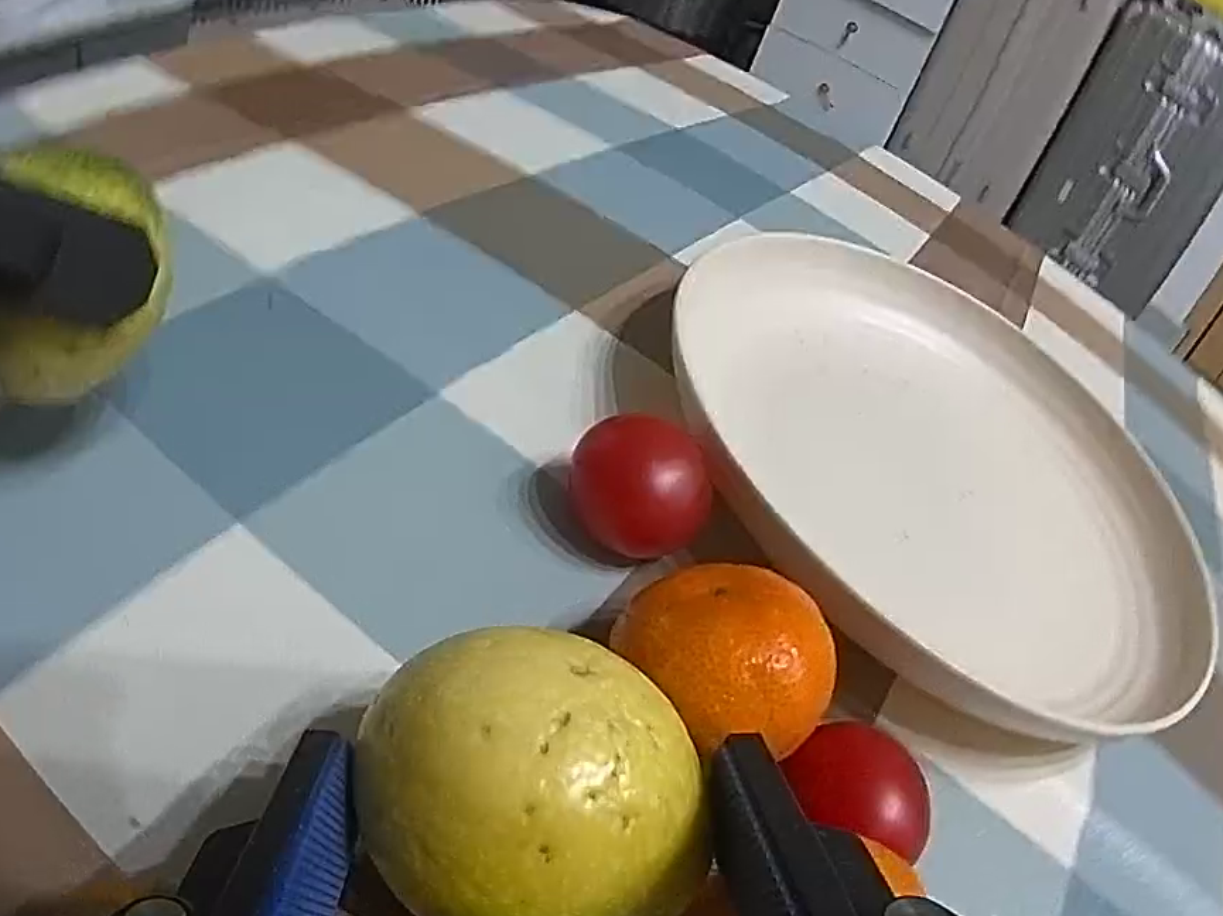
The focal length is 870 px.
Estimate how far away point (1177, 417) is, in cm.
37.0
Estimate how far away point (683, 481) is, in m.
0.177
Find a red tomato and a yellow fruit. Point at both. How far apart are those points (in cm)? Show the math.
Red tomato: at (635, 472), depth ≈ 17.4 cm
Yellow fruit: at (533, 810), depth ≈ 9.7 cm
Offset in the image plane ≈ 4.9 cm
Depth offset = 17.4 − 9.7 = 7.7 cm
Total distance = √(offset in the image plane² + depth offset²) = √(4.9² + 7.7²) = 9.1 cm
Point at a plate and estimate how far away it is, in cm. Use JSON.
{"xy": [895, 440], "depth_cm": 25.1}
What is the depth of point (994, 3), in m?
1.277
